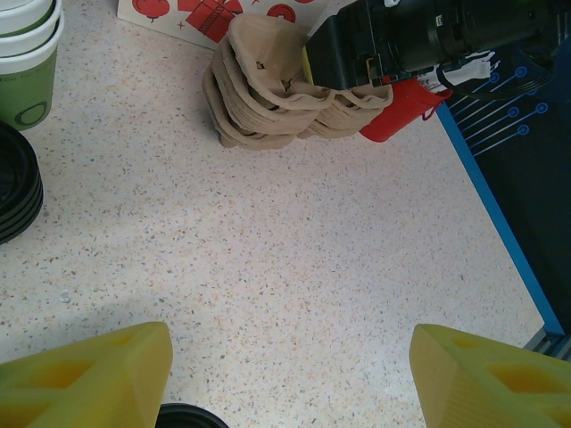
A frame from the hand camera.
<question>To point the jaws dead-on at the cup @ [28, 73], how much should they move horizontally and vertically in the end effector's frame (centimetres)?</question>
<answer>17.6 cm to the left and 5.2 cm up</answer>
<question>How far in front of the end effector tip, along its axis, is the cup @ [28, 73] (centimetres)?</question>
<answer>about 17.6 cm</answer>
